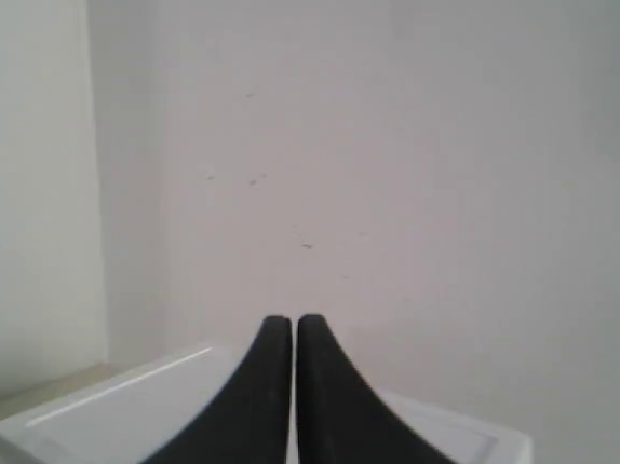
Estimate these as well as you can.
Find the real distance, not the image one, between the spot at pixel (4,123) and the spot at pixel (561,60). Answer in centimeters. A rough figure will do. About 81 centimeters, straight-line.
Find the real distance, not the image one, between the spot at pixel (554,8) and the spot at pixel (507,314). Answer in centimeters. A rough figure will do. About 33 centimeters, straight-line.
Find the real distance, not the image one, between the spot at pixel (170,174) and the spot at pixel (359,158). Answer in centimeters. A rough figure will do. About 37 centimeters, straight-line.
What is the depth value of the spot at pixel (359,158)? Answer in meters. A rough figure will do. Approximately 0.70 meters.
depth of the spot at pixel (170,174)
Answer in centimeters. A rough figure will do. It's 91 centimeters away.
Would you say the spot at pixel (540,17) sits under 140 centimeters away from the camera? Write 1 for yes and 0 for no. 1
